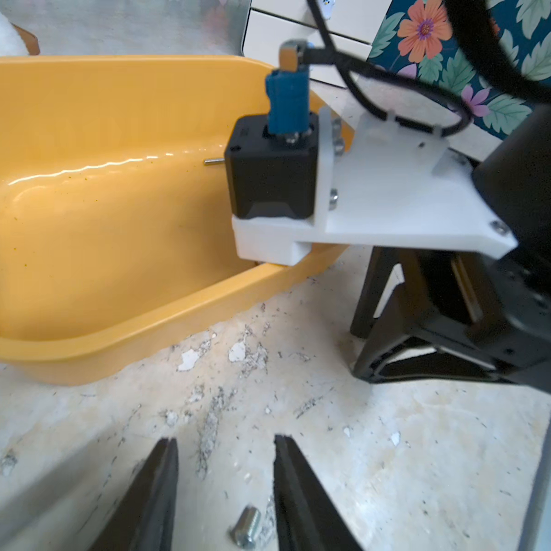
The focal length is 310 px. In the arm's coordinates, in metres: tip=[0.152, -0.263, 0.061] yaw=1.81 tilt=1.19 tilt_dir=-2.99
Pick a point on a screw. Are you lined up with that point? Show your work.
Screw: at (243, 532)
Spot straight below the gripper: (206, 483)
Offset right in the image ≈ 0.017 m
Offset up in the image ≈ -0.016 m
Image right, in the arm's axes = (cos(yaw), sin(yaw)) = (cos(1.81), sin(1.81)) = (-0.237, 0.972)
Image up, in the arm's axes = (-sin(yaw), cos(yaw)) = (-0.972, -0.237)
Move = offset right × image right + offset up × image up = 0.017 × (-0.237, 0.972) + (-0.016) × (-0.972, -0.237) = (0.012, 0.020) m
New position = tip + move = (0.152, -0.263) + (0.012, 0.020) = (0.164, -0.243) m
Length of the move = √(0.012² + 0.020²) = 0.023 m
Lined up (within 0.02 m)? 0.023 ≥ 0.02, so no
